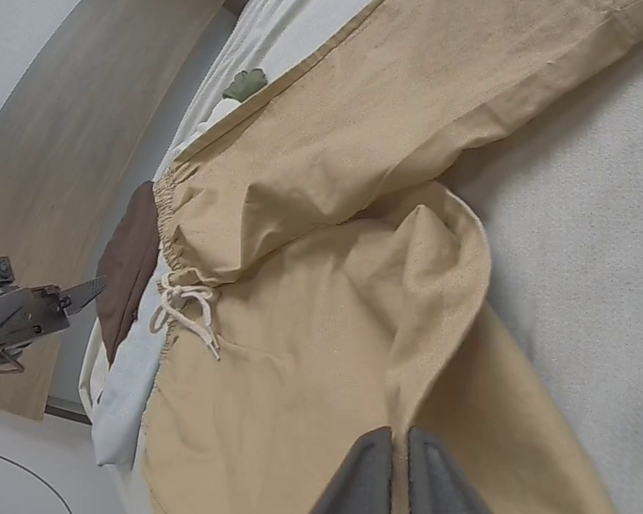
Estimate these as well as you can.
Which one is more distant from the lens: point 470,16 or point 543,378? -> Point 470,16.
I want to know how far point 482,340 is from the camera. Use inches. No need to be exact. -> ~4 inches.
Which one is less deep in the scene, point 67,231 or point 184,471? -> Point 184,471.
